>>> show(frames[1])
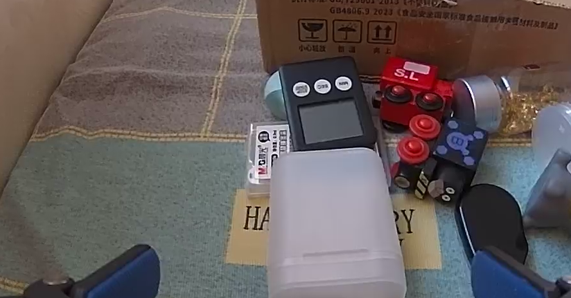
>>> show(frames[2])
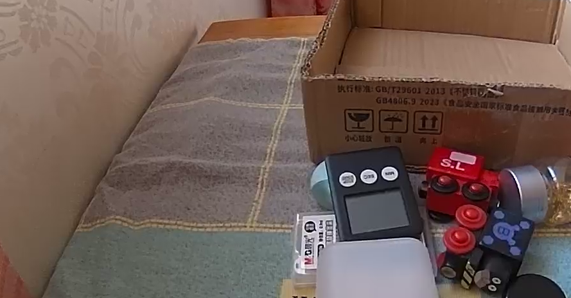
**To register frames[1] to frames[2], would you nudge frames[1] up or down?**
down

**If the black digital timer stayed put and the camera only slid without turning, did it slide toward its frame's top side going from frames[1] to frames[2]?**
yes

